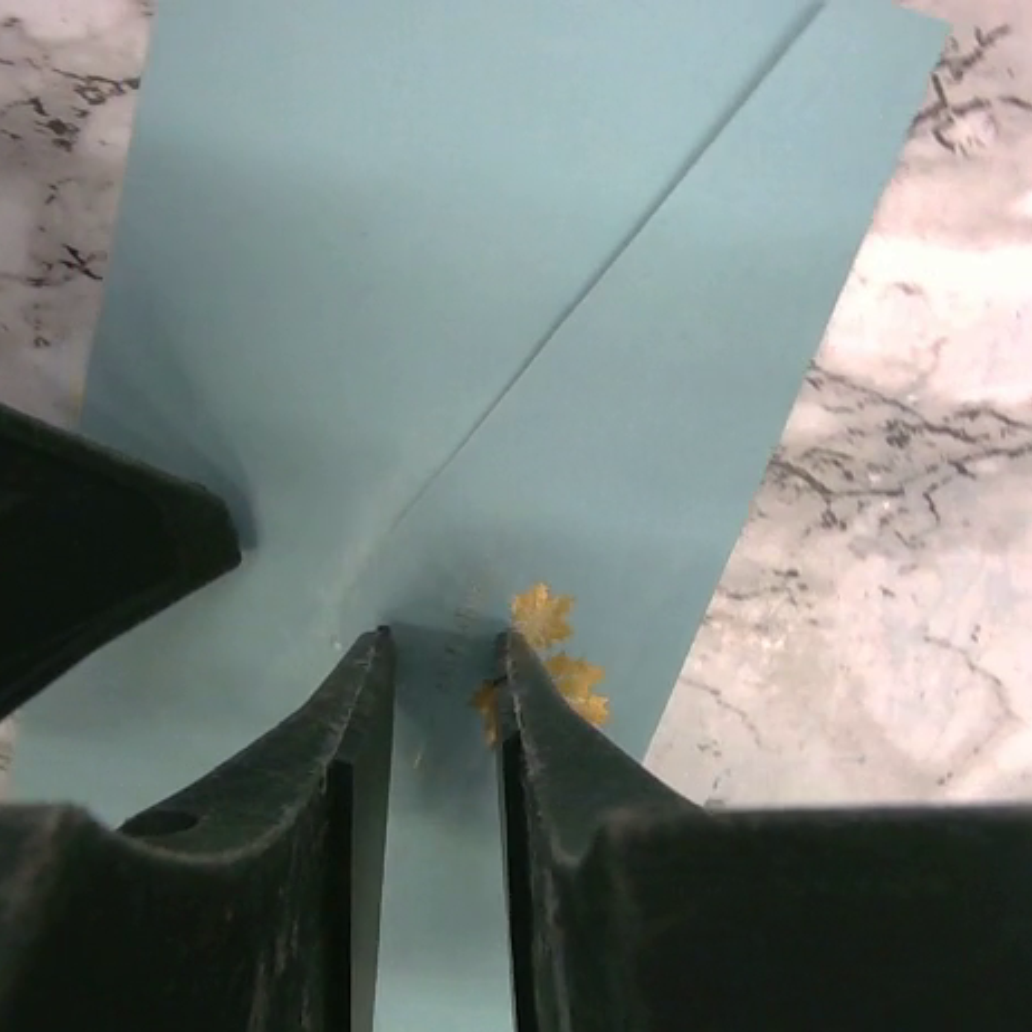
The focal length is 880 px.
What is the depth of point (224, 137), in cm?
13.4
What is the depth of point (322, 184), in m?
0.134
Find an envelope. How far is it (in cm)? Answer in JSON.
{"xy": [476, 278], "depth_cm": 13.6}
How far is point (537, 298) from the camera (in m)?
0.137
